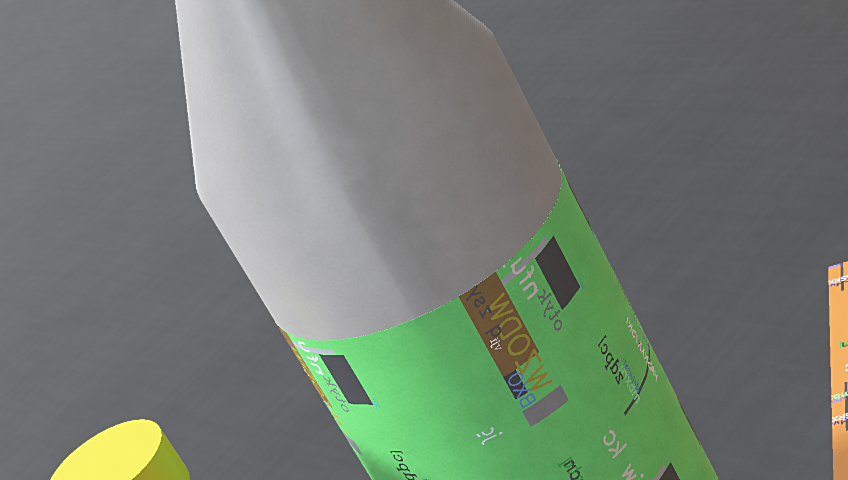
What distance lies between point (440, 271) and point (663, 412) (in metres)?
0.078

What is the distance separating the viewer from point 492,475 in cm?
42.7

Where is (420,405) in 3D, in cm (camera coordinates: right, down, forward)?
(-0.1, 3.7, 41.9)

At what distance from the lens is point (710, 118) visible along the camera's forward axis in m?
0.758

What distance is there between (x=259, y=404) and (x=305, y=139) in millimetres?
354

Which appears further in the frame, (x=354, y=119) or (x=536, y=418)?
(x=536, y=418)

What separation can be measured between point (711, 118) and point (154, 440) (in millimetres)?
388

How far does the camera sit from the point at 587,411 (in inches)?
16.83

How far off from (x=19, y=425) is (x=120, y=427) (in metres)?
0.395

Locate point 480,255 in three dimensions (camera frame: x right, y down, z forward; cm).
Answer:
(1.2, 0.3, 40.5)

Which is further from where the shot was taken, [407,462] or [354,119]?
[407,462]

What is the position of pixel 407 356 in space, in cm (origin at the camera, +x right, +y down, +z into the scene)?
(-0.4, 2.6, 41.2)

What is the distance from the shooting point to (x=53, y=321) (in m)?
0.895

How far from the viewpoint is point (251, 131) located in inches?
15.58

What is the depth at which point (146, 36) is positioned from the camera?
1.211m

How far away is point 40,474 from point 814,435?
0.347 m

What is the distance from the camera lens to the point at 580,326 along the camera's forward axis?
1.391ft

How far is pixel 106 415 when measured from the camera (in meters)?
0.786

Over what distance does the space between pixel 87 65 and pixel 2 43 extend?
17.0cm

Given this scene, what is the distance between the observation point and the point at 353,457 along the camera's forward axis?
2.194 feet

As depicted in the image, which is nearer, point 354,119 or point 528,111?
point 354,119
